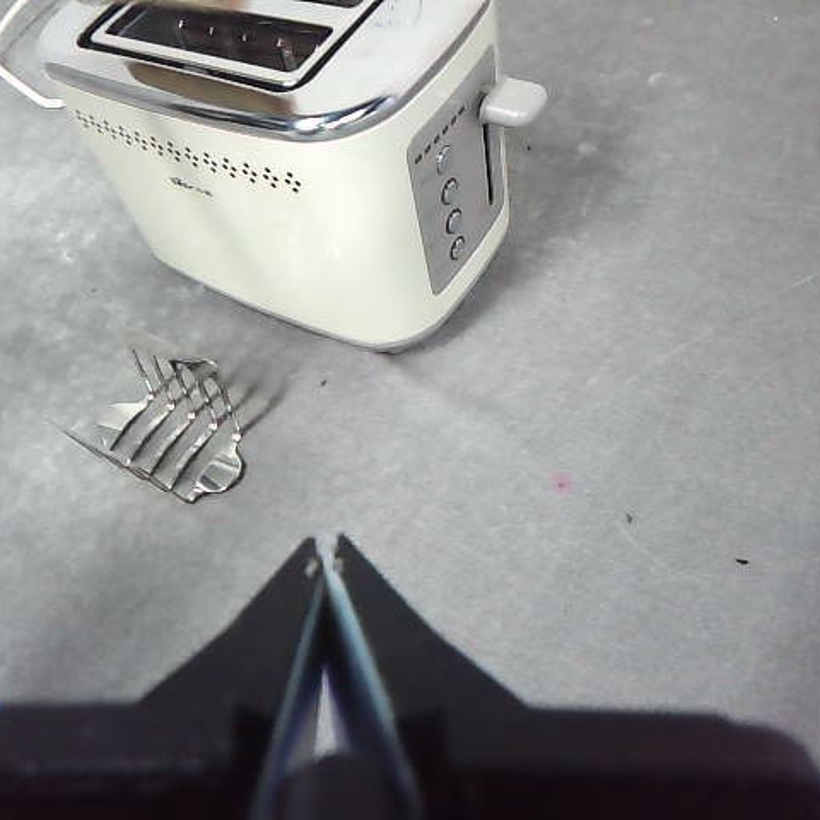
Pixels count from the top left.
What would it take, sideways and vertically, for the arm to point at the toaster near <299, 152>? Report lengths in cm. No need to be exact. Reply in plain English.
The end effector points straight at the toaster near <299, 152> after shifting 1 cm left and 5 cm up.
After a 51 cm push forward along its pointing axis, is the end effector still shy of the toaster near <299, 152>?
No
